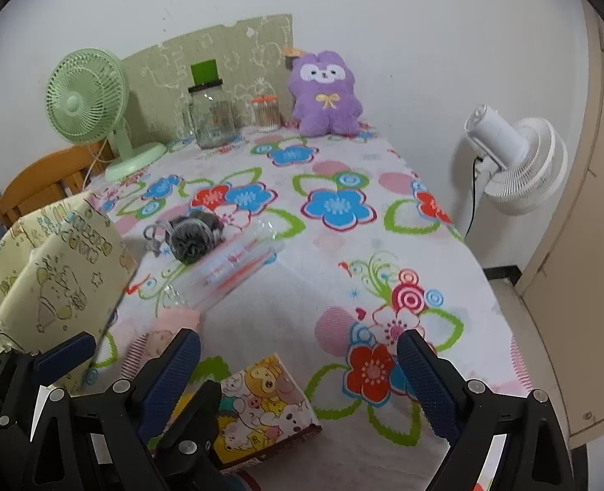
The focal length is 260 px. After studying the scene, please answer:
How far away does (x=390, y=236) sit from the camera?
237mm

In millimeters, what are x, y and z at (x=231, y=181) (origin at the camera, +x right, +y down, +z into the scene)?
(-100, -91, 351)

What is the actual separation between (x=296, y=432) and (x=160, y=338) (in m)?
0.118

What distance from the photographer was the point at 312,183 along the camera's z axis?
32.5 cm

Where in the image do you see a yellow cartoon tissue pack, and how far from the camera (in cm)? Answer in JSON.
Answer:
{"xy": [257, 410], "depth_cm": 11.0}

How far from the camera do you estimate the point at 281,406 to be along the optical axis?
110 millimetres

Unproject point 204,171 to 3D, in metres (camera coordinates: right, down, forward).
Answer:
(-0.160, -0.123, 0.395)

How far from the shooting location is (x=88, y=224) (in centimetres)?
16.3

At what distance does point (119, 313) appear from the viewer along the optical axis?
18.9cm

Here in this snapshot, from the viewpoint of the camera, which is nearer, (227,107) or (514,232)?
(227,107)

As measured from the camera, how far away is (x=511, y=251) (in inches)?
35.73

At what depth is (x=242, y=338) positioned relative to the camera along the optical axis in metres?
0.170

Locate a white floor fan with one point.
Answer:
(514, 161)

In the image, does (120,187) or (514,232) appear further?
(514,232)

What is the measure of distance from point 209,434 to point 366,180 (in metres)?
0.318

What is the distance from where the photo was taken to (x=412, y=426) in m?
0.113

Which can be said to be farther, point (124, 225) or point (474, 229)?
point (474, 229)

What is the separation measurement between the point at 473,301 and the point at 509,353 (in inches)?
2.16

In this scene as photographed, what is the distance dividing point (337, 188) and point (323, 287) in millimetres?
154
